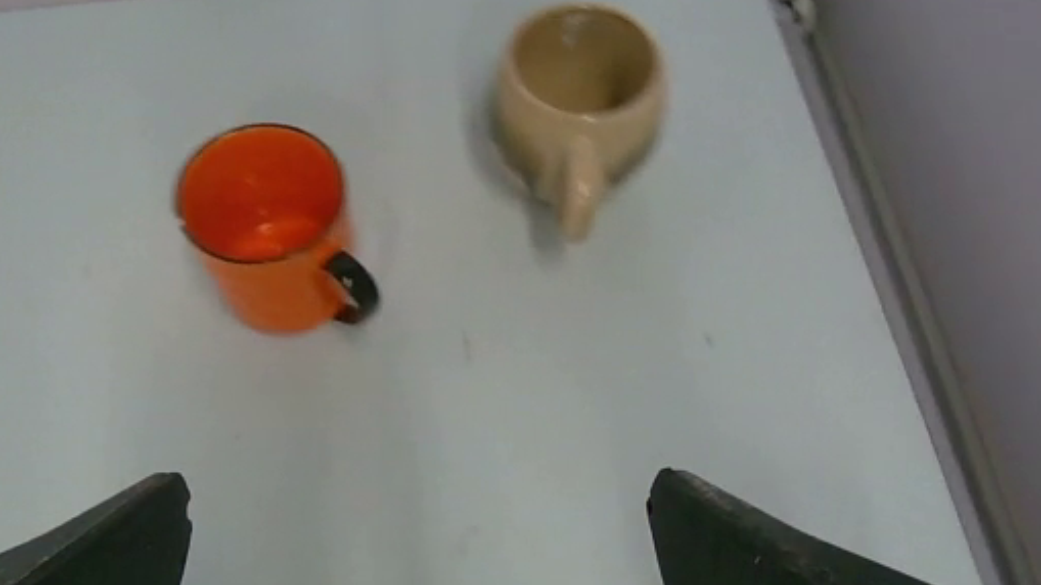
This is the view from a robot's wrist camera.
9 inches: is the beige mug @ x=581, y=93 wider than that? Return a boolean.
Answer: False
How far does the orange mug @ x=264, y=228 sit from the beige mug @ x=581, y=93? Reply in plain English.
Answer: From the beige mug @ x=581, y=93 to the orange mug @ x=264, y=228 it is 8.2 inches.
